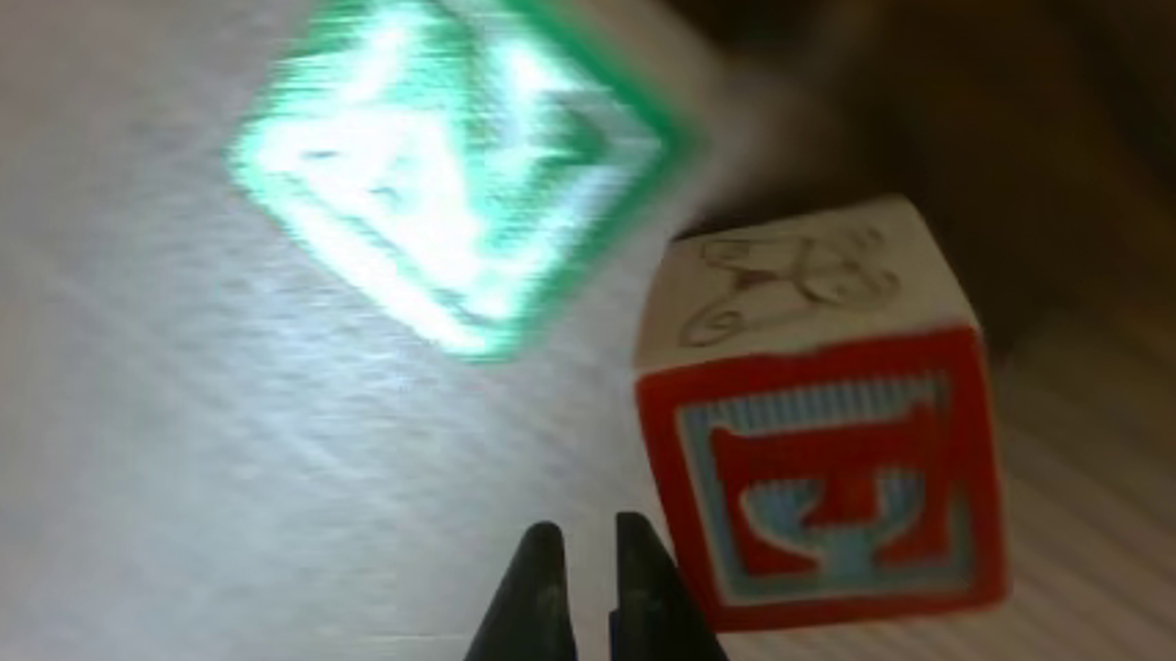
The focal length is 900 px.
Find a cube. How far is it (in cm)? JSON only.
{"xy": [808, 353], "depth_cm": 7.2}
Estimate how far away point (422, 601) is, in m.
0.132
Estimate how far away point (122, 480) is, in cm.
13.3
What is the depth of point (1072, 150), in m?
0.091
